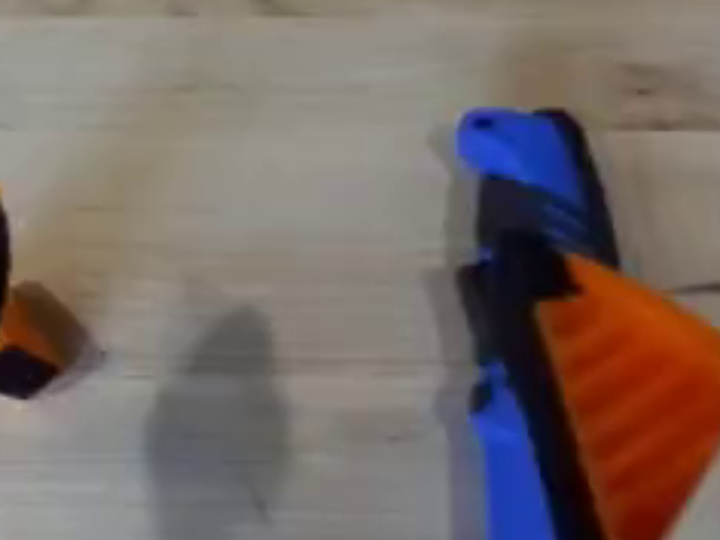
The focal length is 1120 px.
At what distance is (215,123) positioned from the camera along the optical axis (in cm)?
41.6

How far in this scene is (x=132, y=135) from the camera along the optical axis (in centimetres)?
41.3

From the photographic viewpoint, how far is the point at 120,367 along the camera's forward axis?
0.40 metres

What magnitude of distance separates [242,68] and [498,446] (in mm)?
168

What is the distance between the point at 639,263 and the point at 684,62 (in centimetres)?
8.0

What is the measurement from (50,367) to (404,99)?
16.4 cm

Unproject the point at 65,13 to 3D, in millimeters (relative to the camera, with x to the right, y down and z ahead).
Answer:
(-115, -100, 420)

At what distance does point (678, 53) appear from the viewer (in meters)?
0.43

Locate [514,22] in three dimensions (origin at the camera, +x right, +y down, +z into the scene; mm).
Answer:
(58, -95, 430)

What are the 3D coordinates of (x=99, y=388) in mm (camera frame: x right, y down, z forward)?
(-93, 43, 396)

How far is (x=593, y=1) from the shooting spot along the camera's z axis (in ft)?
1.42

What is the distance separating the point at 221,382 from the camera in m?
0.40

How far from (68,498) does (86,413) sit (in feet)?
0.10

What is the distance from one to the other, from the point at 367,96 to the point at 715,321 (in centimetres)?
14.8

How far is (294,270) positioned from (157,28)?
0.11 meters

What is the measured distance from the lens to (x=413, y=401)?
402 mm

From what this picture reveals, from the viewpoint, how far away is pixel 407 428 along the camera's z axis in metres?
0.40

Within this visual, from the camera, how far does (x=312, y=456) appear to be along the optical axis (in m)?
0.40
